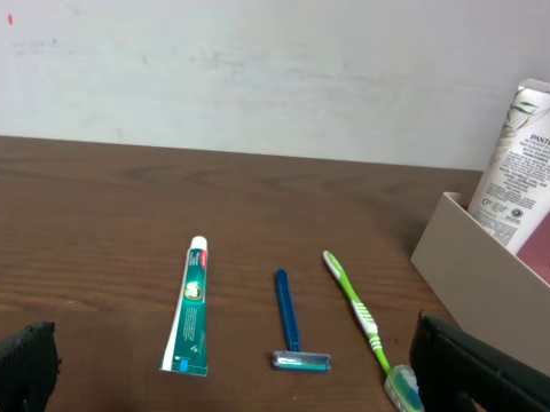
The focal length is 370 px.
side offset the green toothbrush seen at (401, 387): Right by 12.5 cm
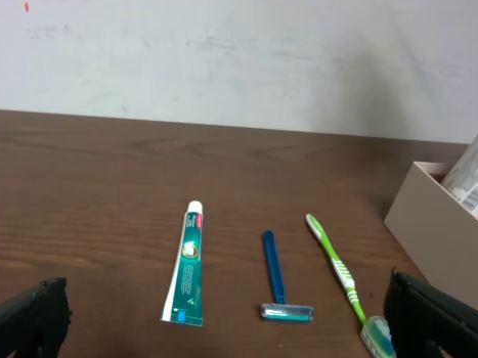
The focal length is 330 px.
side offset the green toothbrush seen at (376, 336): Right by 12.5 cm
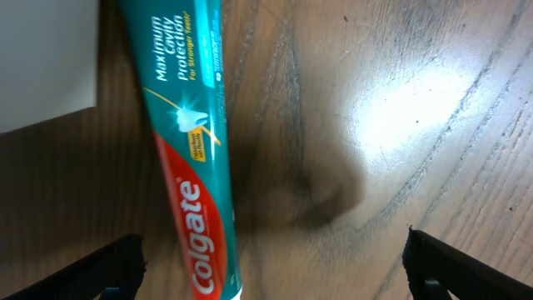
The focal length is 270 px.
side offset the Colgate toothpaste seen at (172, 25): Left by 2.9 cm
